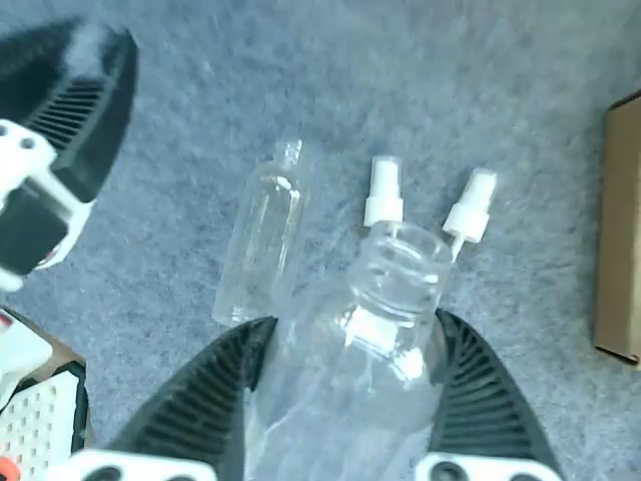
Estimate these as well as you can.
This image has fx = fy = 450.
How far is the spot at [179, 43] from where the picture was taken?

Around 28.2 centimeters

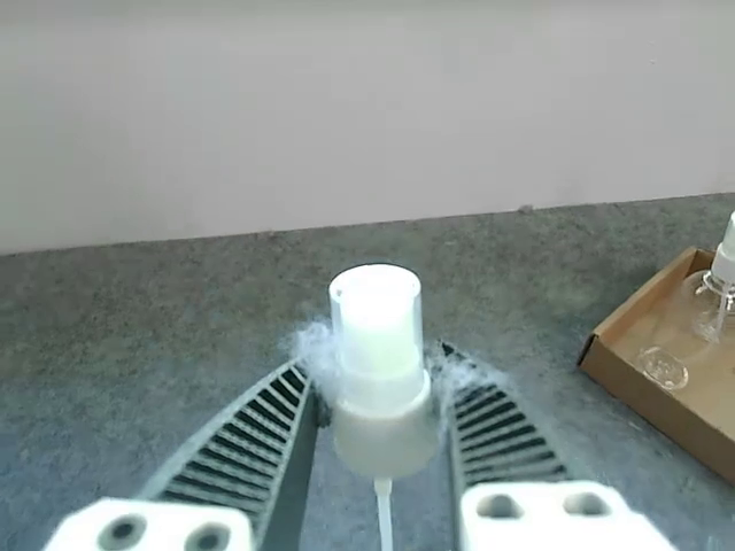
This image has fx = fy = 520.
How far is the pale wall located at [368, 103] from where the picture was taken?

Around 44.2 centimeters

